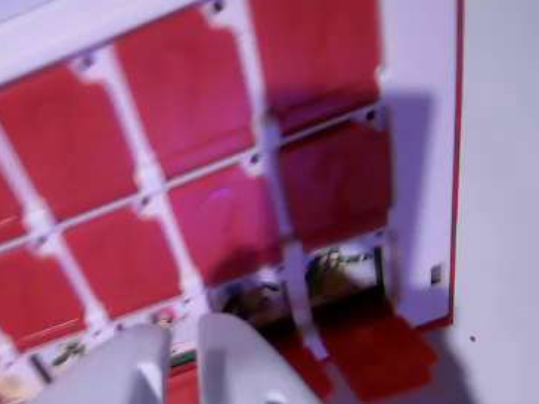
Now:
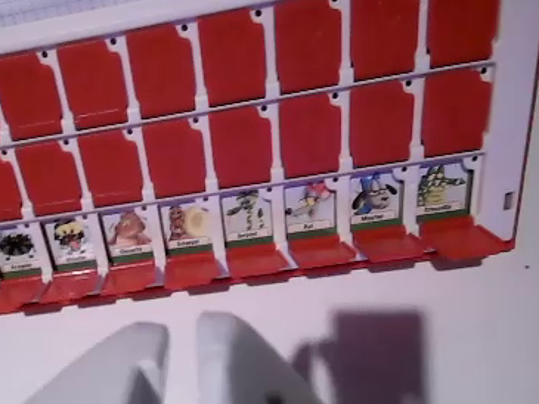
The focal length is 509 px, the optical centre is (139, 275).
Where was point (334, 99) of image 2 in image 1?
[144, 210]
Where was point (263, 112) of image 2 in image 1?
[43, 249]
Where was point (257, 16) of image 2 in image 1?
out of view
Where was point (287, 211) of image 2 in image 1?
hidden
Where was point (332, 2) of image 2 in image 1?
[87, 70]
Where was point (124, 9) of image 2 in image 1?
out of view
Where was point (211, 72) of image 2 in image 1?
out of view
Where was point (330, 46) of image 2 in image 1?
[109, 139]
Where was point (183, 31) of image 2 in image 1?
out of view
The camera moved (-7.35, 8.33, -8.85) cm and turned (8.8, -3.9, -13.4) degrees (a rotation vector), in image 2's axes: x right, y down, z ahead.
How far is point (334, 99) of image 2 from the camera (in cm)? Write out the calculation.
Match in image 1: (144, 210)
Lens distortion: small
Corrected for the turn = (144, 210) rotated by (-8.8, 3.9, 13.4) degrees = (184, 295)
Shift in y = 295 - 99 = 196 px
Pixels from centre = 295 - 275 = 20 px
Depth = (focal length * move down - pixels from centre * move ahead) / shift = (509 * 8.33 - 20 * (-8.85)) / 196 = (4239.97 - (-177)) / 196 = 4416.97 / 196 = 22.5 cm
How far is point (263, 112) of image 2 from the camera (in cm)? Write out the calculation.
Match in image 1: (43, 249)
Lens distortion: small
Corrected for the turn = (43, 249) rotated by (-8.8, 3.9, 13.4) degrees = (78, 309)
Shift in y = 309 - 112 = 197 px
Pixels from centre = 309 - 275 = 34 px
Depth = (focal length * move down - pixels from centre * move ahead) / shift = (509 * 8.33 - 34 * (-8.85)) / 197 = (4239.97 - (-300.9)) / 197 = 4540.87 / 197 = 23.1 cm
